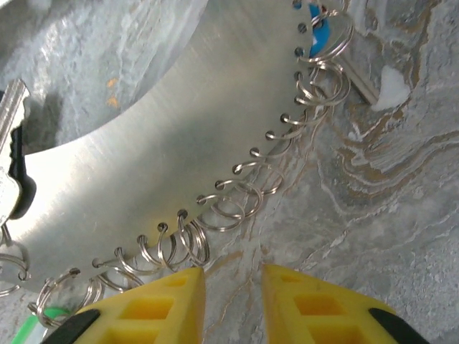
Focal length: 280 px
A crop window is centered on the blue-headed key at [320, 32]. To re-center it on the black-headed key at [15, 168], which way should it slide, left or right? left
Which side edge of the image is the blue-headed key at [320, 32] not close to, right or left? left
